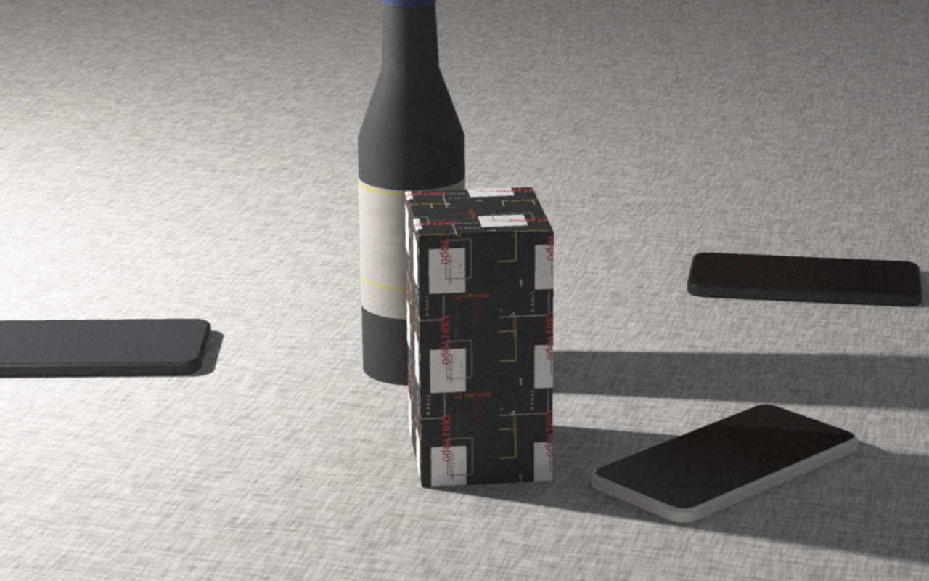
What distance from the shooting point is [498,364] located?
1083 millimetres

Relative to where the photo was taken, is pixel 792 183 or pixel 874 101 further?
pixel 874 101

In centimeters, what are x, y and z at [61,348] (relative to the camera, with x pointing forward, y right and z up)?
(127.1, -23.5, -3.4)

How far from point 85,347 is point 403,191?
221mm

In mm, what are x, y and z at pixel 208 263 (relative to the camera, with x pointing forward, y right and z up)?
(1447, -170, 18)

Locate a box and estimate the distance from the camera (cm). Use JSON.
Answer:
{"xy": [480, 335], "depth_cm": 107.7}

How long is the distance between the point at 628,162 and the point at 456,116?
48.4 cm

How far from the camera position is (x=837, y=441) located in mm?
1133

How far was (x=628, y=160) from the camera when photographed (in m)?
1.680

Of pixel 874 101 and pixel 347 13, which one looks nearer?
pixel 874 101

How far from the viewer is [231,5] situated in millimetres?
2256

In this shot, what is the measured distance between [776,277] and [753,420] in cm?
24.4

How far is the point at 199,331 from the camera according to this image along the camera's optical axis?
129.7 centimetres

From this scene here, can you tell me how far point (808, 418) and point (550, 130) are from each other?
2.126ft

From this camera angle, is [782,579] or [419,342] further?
[419,342]

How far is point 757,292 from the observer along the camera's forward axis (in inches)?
53.81

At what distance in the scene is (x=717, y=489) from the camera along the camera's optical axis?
42.38 inches

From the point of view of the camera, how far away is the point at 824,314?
1.344 m
